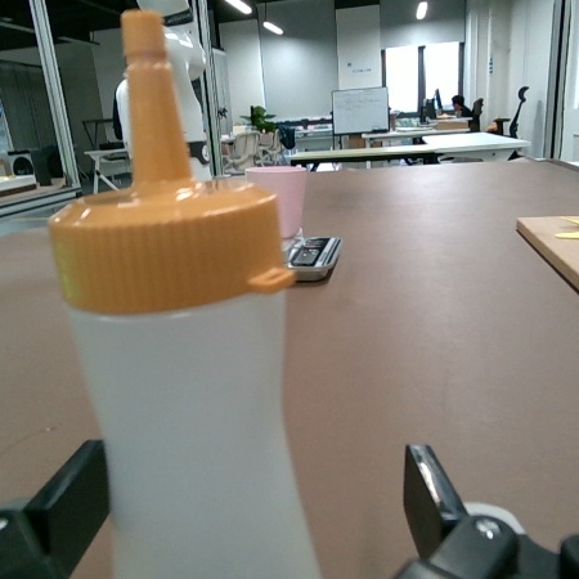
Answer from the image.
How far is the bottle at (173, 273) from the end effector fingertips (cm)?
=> 8.2 cm.
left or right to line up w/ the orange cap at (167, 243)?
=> Left.
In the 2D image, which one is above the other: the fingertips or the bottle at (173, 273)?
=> The bottle at (173, 273).
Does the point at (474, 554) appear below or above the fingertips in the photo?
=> Below.
